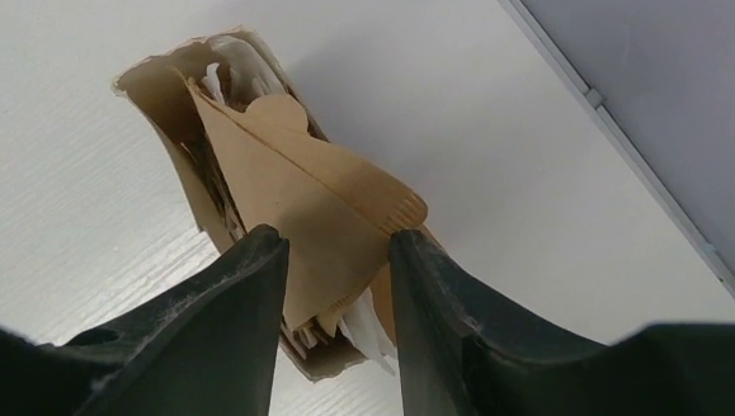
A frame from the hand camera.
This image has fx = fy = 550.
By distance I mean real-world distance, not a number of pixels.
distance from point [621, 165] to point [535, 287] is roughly 9.7cm
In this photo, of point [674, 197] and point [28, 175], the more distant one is point [674, 197].
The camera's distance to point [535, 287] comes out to 35.0cm.
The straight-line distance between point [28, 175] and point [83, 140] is 3.9cm.
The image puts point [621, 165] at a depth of 35.7cm.
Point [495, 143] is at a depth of 35.0cm.
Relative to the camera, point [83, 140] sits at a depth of 32.6cm.
